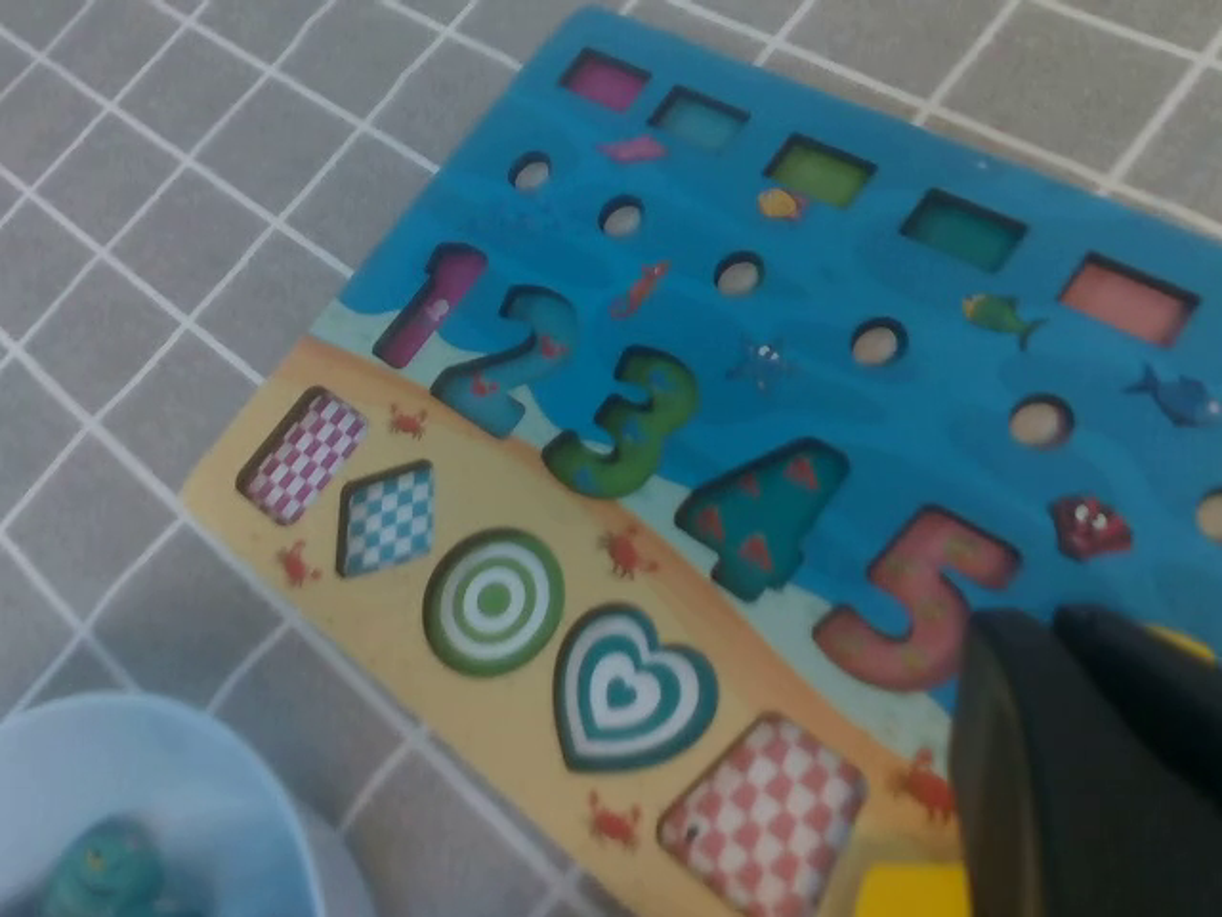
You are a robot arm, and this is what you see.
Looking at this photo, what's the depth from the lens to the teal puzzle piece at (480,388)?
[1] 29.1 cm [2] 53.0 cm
1
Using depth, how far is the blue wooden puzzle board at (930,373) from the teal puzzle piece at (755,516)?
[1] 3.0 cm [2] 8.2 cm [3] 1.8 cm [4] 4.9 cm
4
